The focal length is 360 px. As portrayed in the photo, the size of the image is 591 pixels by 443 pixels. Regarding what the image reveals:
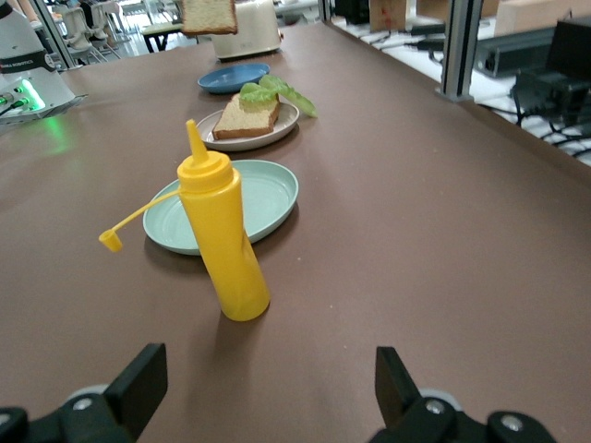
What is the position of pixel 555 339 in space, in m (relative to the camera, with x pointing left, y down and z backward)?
(-0.195, 0.088, -0.268)

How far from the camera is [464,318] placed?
0.964 ft

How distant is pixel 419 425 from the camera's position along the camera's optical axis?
95 mm

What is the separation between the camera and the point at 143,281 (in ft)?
1.260

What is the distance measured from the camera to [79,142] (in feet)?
2.539

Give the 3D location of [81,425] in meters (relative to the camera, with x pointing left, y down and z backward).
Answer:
(0.058, 0.055, -0.096)

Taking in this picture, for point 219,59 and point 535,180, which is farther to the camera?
point 219,59

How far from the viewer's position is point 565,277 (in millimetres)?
313

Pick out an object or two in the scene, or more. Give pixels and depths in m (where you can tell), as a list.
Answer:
- mint-green plate [272,197]: 0.470 m
- cream toaster [245,31]: 1.169 m
- beige plate [287,121]
- green lettuce leaf [280,89]: 0.705 m
- yellow squeeze bottle [223,240]: 0.272 m

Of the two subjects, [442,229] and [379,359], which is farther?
[442,229]

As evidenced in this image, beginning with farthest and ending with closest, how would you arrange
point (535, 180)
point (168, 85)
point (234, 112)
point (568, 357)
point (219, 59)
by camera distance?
point (219, 59), point (168, 85), point (234, 112), point (535, 180), point (568, 357)

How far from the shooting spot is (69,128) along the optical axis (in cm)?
87.0

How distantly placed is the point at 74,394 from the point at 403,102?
0.681m

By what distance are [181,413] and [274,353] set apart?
0.081 metres

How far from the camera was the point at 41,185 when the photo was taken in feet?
2.038

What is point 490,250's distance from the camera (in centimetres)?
35.2

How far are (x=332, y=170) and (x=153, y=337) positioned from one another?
0.327 m

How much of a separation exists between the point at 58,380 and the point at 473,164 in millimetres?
523
